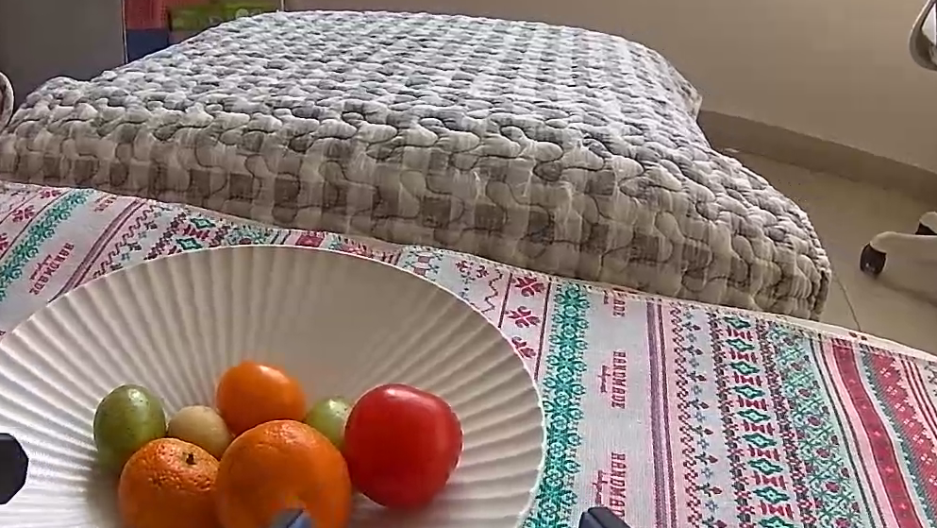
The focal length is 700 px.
> Which side of the red tomato at column 402, row 443, left or right in the camera view, faces away from the mandarin at column 169, row 490?
Right
> Does a tool sliding straight from the red tomato at column 402, row 443 to the mandarin at column 169, row 490 move toward the image's left edge?
Yes
